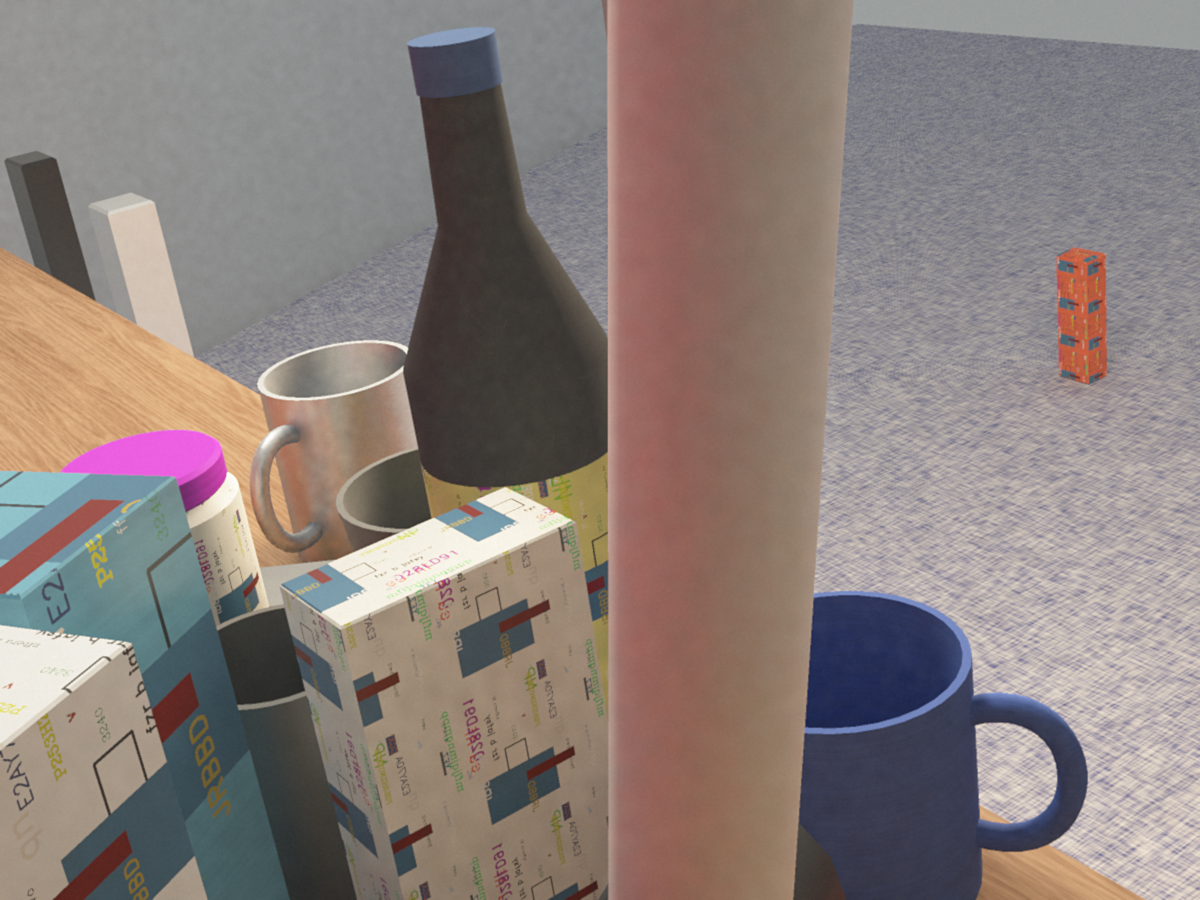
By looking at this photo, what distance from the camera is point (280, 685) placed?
618mm

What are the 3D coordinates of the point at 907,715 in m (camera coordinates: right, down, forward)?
(0.098, 0.085, 0.513)

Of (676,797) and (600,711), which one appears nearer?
(676,797)

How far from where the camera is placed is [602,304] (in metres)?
3.859

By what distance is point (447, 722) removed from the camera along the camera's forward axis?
50.2cm

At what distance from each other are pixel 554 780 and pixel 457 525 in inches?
3.63

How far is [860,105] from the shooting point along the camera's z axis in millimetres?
5363

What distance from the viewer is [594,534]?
0.587m

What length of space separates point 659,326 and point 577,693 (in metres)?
0.267

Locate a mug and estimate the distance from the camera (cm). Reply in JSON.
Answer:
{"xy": [917, 761], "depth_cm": 51.8}

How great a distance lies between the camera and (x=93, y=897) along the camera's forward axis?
1.169 feet

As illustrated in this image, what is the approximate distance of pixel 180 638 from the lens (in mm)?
468

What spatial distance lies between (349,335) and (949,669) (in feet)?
11.277

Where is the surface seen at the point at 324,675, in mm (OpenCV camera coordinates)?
(-85, 69, 496)

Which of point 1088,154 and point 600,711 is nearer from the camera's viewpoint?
point 600,711

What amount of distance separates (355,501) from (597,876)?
0.221m

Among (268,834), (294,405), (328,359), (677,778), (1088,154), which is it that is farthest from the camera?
(1088,154)

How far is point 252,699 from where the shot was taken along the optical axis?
2.014 ft
